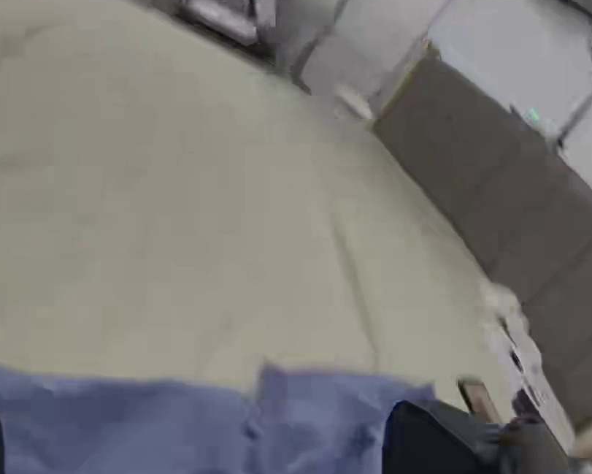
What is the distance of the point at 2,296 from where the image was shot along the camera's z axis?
210 millimetres

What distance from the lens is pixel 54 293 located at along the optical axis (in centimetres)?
24.1

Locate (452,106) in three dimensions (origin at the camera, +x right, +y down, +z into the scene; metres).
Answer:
(0.496, -0.388, 1.205)

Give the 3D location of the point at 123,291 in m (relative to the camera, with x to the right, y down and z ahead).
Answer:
(-0.125, 0.041, 0.285)

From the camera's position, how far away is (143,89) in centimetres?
56.2

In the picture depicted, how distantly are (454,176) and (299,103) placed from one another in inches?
19.64

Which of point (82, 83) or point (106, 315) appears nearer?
point (106, 315)

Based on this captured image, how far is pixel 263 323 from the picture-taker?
0.372 meters

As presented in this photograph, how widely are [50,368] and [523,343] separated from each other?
915 millimetres

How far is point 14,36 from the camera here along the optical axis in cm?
42.7

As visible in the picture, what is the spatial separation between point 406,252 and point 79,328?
2.185 feet

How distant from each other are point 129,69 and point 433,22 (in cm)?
263.7

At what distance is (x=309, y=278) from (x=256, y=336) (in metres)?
0.147

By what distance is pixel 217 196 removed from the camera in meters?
0.479

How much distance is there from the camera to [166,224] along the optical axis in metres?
0.376

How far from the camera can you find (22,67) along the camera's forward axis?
389 millimetres

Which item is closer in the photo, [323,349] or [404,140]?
[323,349]

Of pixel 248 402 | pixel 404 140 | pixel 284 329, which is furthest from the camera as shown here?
pixel 404 140

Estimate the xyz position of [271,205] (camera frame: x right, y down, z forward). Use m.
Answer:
(-0.033, -0.042, 0.554)

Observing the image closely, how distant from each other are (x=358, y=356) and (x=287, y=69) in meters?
3.589

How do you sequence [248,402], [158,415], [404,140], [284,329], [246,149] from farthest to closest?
[404,140], [246,149], [284,329], [248,402], [158,415]

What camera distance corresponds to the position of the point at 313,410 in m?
0.315

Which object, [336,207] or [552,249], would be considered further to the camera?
[552,249]
